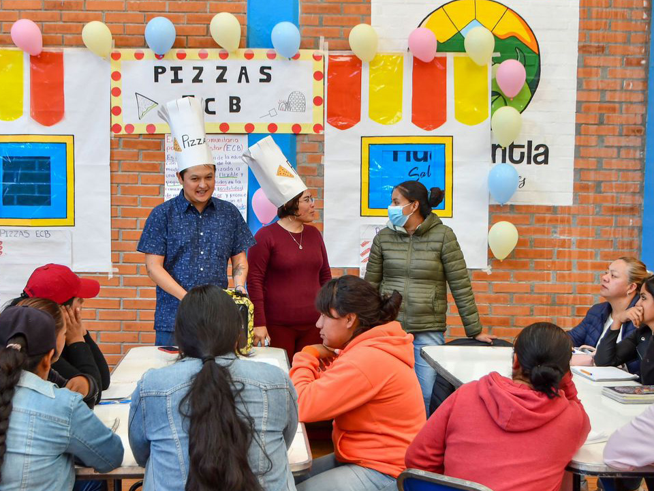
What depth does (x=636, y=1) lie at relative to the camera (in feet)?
13.4

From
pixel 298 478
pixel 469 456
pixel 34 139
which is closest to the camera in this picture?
pixel 469 456

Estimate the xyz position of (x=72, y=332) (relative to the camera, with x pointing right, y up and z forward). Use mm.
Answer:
(-828, -283, 2152)

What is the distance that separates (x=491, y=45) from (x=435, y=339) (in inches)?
69.1

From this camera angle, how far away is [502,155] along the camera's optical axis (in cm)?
407

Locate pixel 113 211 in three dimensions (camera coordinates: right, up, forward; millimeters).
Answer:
(-1294, 204, 4008)

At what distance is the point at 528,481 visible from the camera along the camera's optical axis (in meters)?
1.65

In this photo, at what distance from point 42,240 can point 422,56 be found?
253 cm

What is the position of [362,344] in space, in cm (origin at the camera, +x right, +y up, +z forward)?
(10, -29, 195)

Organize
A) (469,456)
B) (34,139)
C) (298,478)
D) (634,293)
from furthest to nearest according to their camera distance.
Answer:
(34,139), (634,293), (298,478), (469,456)

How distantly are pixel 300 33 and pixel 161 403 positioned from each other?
9.65 feet

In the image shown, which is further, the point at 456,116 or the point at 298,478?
the point at 456,116

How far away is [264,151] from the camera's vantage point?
3.40 meters

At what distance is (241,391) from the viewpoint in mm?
1502

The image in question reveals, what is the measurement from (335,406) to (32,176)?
114 inches

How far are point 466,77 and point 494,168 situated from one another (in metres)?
0.58

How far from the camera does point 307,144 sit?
404 cm

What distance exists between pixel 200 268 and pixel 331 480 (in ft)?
4.59

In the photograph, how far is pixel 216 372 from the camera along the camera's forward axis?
147 centimetres

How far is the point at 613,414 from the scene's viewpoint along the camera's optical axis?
7.02 ft

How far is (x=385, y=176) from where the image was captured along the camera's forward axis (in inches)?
160

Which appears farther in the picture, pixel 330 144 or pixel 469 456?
pixel 330 144

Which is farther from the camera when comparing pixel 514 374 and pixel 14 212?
pixel 14 212
